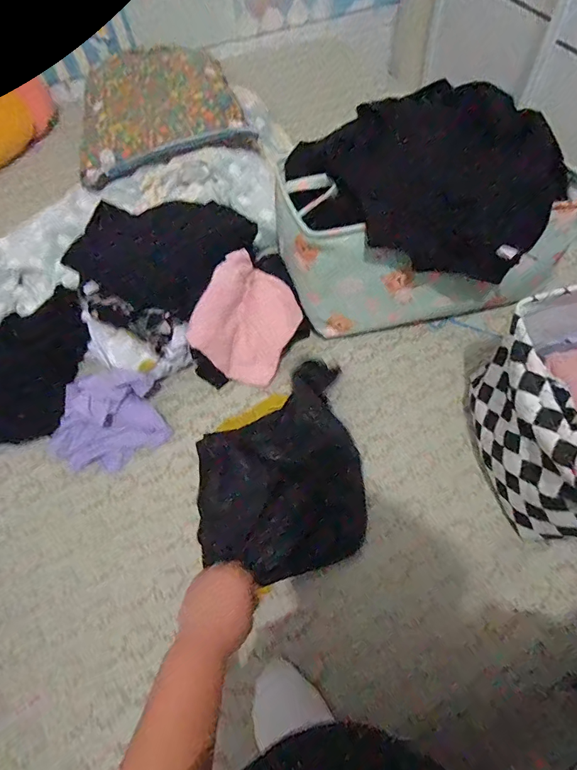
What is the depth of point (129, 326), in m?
0.681
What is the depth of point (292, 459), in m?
0.600
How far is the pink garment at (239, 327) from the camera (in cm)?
74.4
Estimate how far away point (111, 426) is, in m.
0.676
